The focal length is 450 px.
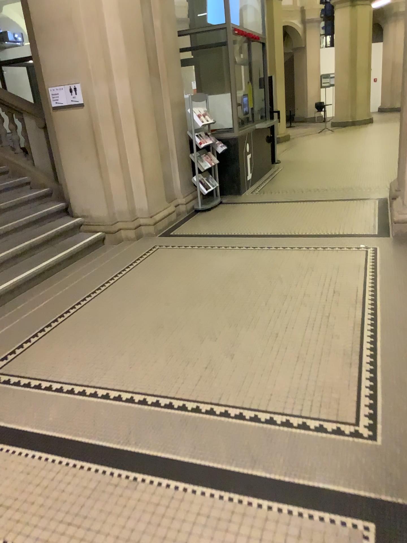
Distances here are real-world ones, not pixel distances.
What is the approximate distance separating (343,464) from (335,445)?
0.12 metres

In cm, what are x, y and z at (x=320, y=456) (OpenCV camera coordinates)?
(52, 85, 200)

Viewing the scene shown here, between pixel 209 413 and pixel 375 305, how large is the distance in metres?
1.60

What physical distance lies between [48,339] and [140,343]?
0.72 meters

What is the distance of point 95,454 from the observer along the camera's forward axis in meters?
2.14

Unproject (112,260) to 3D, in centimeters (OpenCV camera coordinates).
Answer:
(-96, -5, 478)

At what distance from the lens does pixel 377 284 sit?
362 centimetres

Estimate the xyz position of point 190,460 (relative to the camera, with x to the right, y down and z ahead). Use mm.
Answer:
(-54, 885, 2043)

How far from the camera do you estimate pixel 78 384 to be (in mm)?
2717

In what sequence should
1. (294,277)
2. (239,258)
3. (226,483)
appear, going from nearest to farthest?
1. (226,483)
2. (294,277)
3. (239,258)

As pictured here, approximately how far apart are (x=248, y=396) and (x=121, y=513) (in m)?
0.90

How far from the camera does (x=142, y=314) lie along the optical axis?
11.6 ft

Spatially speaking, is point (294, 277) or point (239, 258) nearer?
point (294, 277)

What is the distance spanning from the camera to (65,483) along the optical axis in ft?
6.55

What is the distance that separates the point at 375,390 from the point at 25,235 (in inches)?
154

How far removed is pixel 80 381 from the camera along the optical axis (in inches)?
108

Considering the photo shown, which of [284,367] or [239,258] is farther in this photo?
[239,258]

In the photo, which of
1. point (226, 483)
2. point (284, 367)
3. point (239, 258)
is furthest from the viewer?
point (239, 258)

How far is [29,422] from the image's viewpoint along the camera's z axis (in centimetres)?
244

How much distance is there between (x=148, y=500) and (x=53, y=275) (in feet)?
10.1

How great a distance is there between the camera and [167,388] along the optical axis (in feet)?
8.52

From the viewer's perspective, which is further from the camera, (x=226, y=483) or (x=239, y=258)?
(x=239, y=258)

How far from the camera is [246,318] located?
10.9ft
